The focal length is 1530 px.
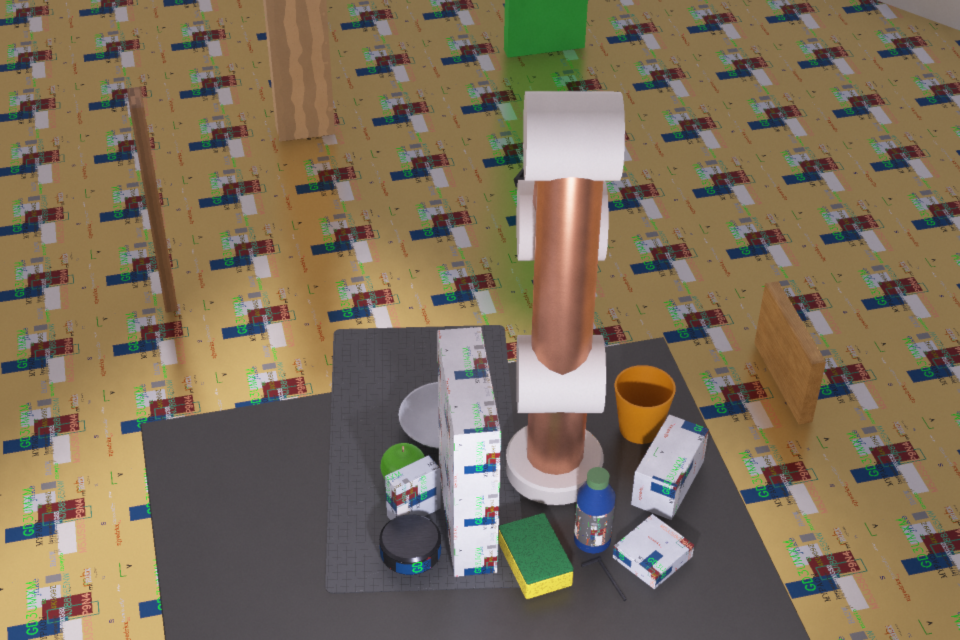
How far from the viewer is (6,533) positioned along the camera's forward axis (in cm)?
335.7

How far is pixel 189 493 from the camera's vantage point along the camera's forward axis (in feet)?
7.23

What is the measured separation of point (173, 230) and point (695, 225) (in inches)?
55.74

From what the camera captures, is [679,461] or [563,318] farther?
[679,461]

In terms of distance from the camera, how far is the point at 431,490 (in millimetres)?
2146

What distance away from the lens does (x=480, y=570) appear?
2.09m

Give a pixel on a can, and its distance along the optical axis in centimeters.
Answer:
[410, 544], 209.2 centimeters

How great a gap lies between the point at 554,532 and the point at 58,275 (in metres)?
2.27

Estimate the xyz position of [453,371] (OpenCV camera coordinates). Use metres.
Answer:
(-0.034, 0.067, 1.987)

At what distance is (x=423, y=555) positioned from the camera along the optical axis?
207.8 cm

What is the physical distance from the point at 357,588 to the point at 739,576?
524 millimetres

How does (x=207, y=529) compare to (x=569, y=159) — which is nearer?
(x=569, y=159)

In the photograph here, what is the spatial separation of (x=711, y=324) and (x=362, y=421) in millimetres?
1748

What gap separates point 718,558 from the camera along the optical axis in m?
2.13

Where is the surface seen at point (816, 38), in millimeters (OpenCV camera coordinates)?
(1071, -896, 4866)

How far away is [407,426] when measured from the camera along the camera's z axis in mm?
2278

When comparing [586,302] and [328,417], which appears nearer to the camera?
[586,302]

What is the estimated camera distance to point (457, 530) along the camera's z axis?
2029 mm
